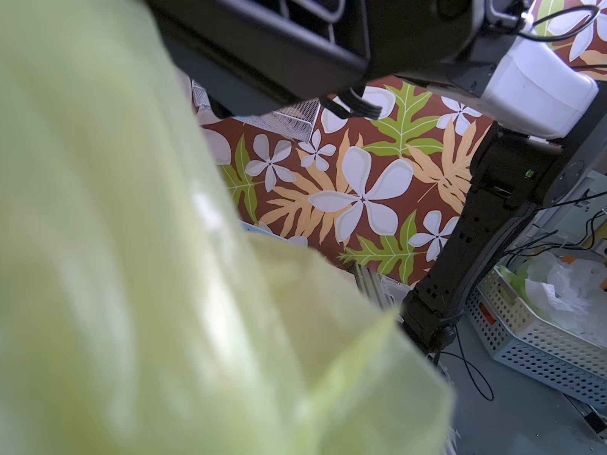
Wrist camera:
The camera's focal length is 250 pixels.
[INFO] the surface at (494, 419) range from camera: 20.1in
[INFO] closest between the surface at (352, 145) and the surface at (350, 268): the surface at (352, 145)
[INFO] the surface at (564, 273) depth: 25.9in
